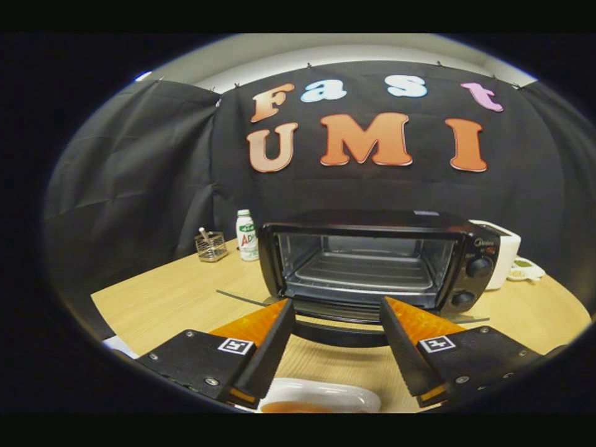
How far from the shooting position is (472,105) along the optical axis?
45.9 cm

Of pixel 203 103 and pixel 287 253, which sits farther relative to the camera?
pixel 203 103

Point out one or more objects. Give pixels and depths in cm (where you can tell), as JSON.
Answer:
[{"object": "wire basket", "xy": [212, 246]}, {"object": "white appliance", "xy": [503, 251], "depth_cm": 23.2}, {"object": "toaster oven", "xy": [369, 260]}, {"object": "white bottle", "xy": [247, 235], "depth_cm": 68.4}, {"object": "white plate", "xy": [319, 394]}]

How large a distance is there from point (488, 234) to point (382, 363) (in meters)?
0.24

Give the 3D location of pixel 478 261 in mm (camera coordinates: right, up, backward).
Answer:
(224, -53, -176)

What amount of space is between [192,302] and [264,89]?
120.5 cm

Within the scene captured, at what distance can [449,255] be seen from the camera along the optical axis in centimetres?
21.6

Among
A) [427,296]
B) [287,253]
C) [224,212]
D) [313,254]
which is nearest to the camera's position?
[427,296]

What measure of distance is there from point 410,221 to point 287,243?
208 millimetres

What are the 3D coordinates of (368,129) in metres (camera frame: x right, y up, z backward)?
(0.266, 0.446, -0.710)

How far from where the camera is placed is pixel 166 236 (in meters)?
1.06

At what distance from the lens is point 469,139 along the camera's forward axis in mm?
517

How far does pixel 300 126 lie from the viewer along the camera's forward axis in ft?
2.81

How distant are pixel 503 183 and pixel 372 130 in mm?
609

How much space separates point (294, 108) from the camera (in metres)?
0.86

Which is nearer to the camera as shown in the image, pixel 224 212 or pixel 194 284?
pixel 194 284

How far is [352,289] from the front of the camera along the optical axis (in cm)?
31.1

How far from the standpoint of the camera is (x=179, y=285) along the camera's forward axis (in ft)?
1.59
